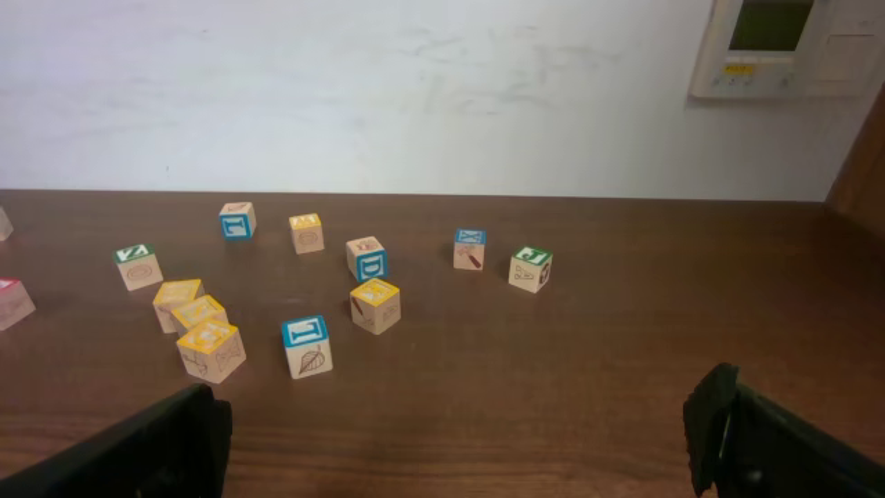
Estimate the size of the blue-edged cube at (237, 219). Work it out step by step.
Real size: about 4.1 cm
Edges: (236, 202), (239, 238)
Size in the image = sqrt((239 - 236)^2 + (238 - 202)^2) = 36 px
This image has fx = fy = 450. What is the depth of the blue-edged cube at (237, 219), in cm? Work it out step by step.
Depth = focal length * real size / size in the image = 450 * 4.1 / 36 = 51.2 cm
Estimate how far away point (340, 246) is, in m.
0.494
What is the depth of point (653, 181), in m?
0.621
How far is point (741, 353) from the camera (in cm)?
35.7
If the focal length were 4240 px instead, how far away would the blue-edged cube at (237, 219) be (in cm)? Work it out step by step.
Depth = focal length * real size / size in the image = 4240 * 4.1 / 36 = 482.9 cm
